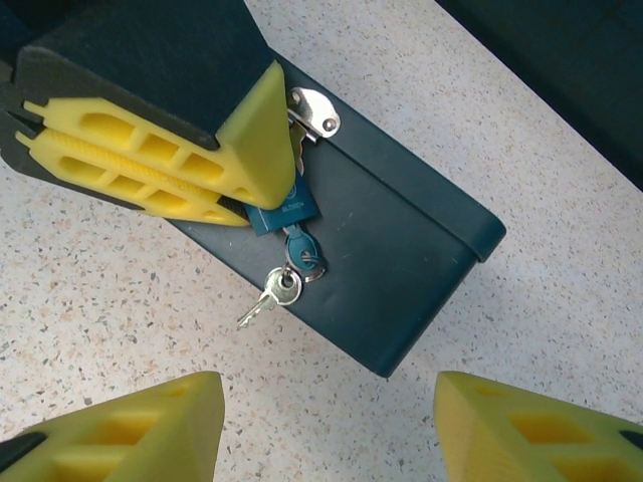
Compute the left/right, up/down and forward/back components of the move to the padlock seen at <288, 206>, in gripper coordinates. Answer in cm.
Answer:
Left 1.3cm, up 2.7cm, forward 5.3cm.
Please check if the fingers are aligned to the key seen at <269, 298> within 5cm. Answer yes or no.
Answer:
Yes.
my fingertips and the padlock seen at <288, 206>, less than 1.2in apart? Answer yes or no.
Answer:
No.
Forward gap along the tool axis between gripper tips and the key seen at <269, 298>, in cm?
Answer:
Approximately 4.9cm.
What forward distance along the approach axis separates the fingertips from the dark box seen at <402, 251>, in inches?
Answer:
Approximately 2.3in.
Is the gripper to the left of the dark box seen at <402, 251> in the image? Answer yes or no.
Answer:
Yes.
